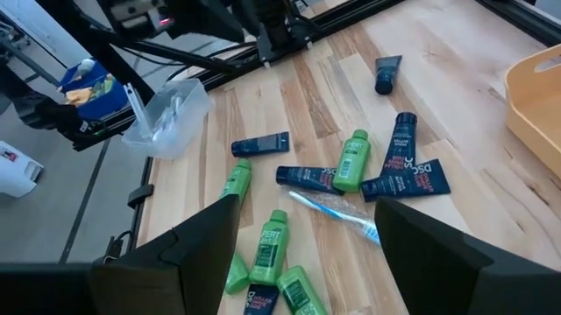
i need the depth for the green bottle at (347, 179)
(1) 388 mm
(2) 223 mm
(1)
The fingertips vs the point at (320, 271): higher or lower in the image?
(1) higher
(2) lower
(1)
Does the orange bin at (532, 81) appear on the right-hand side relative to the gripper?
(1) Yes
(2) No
(1)
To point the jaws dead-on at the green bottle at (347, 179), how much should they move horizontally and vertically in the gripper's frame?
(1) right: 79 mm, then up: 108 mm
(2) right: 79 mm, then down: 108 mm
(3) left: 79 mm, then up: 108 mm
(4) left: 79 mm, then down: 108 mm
(2)
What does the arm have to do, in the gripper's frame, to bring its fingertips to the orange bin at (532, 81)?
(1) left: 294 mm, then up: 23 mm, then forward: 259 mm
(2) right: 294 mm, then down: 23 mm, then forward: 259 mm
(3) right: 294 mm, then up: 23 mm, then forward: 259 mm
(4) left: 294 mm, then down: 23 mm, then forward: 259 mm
(3)
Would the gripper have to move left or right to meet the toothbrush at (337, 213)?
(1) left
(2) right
(2)
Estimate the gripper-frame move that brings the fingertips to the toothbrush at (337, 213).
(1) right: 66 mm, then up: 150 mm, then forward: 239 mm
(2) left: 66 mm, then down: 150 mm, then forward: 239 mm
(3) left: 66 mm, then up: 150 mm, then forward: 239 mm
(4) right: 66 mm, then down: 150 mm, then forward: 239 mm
(4)
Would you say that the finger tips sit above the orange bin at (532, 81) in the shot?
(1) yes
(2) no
(2)
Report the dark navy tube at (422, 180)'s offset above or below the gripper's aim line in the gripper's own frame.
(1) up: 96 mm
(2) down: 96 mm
(2)
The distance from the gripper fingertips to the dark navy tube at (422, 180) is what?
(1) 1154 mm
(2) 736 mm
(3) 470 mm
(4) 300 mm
(4)
